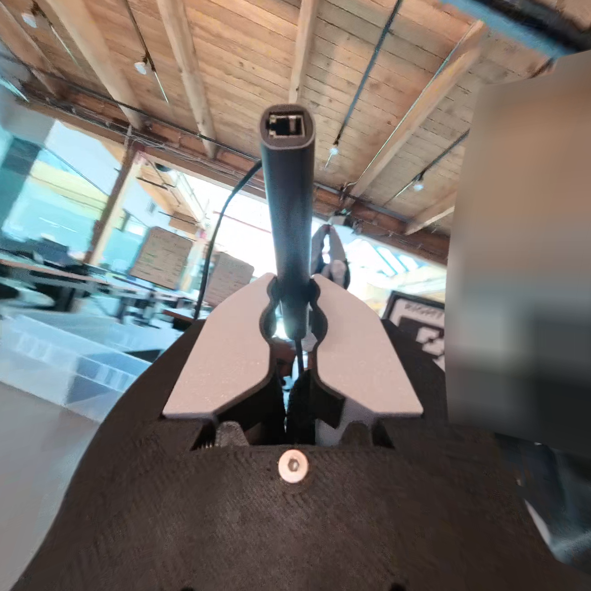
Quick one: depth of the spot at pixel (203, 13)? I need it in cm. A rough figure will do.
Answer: 235
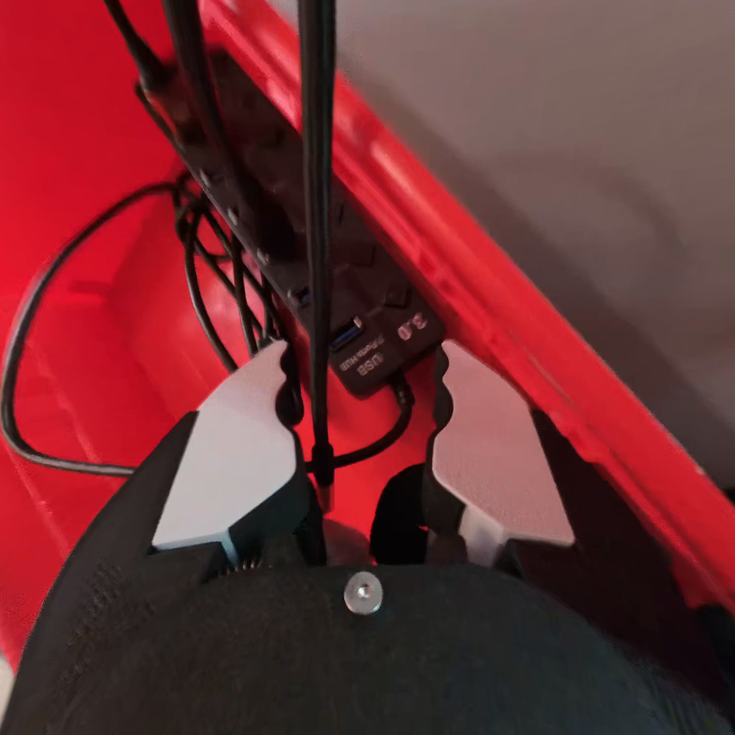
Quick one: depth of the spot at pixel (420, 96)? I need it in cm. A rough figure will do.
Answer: 14
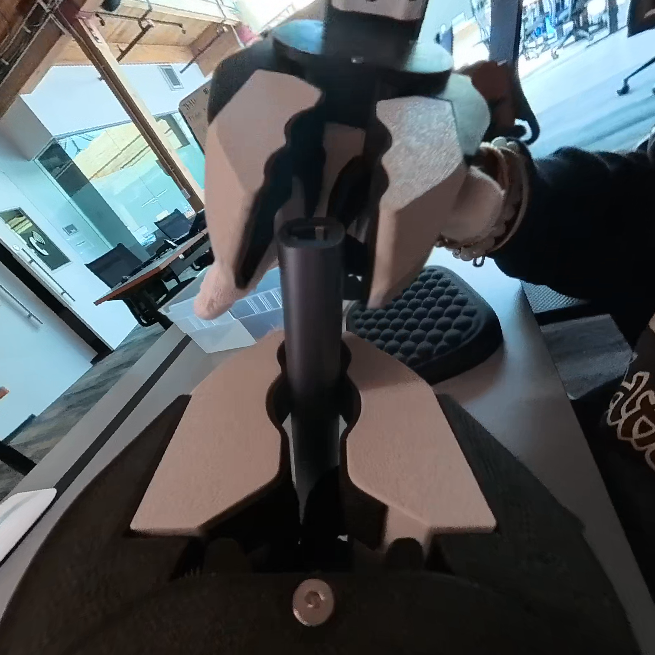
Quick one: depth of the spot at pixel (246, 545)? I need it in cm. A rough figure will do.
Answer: 7
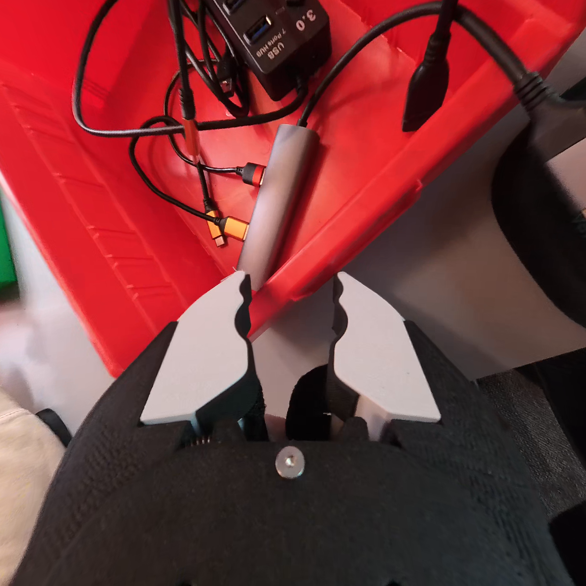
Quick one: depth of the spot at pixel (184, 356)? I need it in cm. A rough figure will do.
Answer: 8
